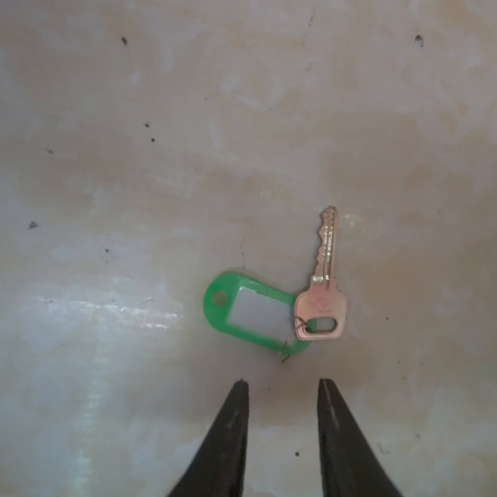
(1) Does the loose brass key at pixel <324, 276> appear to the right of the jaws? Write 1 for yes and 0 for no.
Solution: 1
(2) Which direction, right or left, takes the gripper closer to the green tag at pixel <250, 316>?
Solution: left
